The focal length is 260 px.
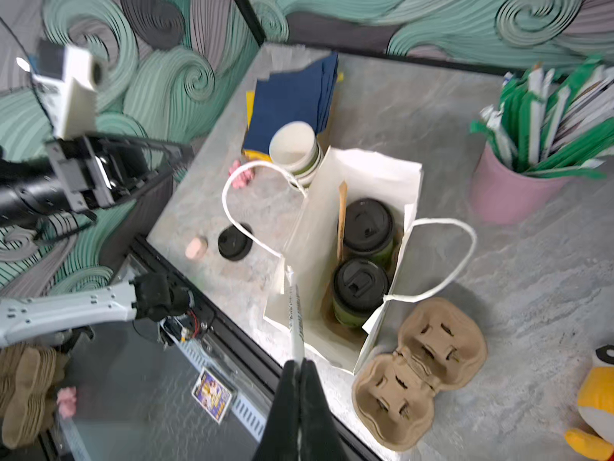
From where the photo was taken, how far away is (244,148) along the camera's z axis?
63.7cm

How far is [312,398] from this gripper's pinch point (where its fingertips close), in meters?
0.022

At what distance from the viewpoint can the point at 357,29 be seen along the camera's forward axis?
2.195ft

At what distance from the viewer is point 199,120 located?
2.712 feet

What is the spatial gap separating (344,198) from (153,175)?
0.211m

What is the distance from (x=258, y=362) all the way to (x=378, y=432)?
0.262 meters

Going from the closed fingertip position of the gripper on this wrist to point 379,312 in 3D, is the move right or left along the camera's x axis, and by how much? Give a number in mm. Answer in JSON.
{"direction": "right", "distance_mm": 77}

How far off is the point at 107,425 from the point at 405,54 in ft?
3.759

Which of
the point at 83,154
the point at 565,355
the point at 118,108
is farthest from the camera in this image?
the point at 118,108

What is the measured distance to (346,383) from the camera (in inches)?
18.86

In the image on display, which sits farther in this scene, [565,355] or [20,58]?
[20,58]

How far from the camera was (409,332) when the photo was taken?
0.419 meters

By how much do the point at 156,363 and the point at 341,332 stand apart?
488 mm

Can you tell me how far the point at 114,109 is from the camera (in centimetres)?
63.3

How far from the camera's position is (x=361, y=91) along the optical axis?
0.653m

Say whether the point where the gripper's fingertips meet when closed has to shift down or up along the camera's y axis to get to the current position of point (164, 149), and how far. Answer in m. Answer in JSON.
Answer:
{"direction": "up", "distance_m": 0.125}

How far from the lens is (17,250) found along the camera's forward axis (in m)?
0.586

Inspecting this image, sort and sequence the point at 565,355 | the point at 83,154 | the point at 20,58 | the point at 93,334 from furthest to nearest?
the point at 93,334, the point at 20,58, the point at 565,355, the point at 83,154

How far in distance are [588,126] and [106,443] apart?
1064mm

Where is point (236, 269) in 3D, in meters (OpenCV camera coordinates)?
(-0.173, 0.089, 0.634)

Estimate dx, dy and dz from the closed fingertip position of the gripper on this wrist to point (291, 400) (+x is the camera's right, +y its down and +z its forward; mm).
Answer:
(0, -5, -22)

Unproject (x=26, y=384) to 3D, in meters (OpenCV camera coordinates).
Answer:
(-0.752, 0.385, 0.672)

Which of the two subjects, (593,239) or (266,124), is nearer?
(593,239)

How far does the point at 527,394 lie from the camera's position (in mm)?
395

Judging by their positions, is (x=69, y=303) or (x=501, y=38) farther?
(x=501, y=38)

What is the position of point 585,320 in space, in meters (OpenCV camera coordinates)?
(0.408, 0.123, 0.396)

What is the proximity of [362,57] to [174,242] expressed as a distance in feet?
2.293
